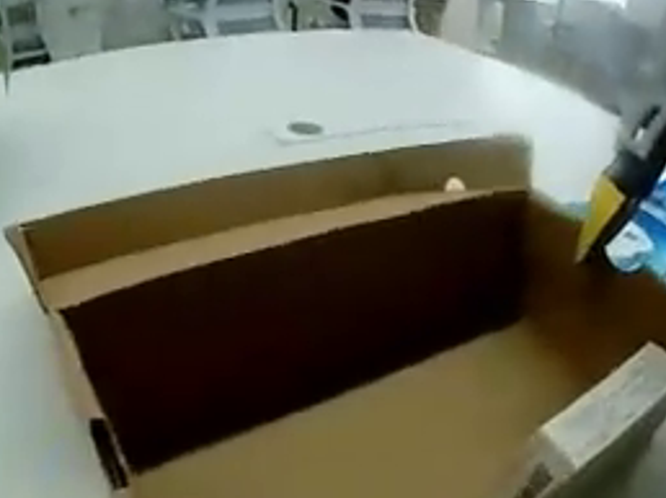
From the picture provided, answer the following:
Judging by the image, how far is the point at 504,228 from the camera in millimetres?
341

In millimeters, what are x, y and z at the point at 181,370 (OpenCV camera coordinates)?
(-70, 56, 241)

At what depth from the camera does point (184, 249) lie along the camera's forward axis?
0.354 m

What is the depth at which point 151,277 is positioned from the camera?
0.707 ft

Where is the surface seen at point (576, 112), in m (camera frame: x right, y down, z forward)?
(0.444, -0.257, 0.895)

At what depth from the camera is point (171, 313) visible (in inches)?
8.93

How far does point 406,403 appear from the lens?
28.9 centimetres

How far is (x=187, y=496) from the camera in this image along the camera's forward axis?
224 mm

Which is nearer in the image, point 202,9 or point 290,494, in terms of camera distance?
point 290,494

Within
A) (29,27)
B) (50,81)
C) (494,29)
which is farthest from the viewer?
(494,29)

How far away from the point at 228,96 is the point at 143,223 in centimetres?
40.7

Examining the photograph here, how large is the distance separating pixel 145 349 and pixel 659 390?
0.248m

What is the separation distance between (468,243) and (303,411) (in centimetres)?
14.2

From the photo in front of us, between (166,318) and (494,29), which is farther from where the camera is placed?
(494,29)

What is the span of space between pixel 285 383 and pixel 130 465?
94mm

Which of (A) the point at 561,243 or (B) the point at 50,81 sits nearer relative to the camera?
(A) the point at 561,243

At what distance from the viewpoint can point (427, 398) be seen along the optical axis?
295 millimetres

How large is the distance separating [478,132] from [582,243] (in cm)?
43.5

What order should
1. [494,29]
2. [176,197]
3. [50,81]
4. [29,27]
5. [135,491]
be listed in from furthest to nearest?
[494,29] > [29,27] > [50,81] > [176,197] > [135,491]

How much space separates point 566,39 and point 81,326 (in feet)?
15.526

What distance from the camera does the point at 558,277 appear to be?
33.0 cm

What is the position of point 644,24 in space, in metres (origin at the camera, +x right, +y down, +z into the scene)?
(2.541, -1.871, 3.592)

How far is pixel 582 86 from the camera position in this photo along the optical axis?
2.838 m
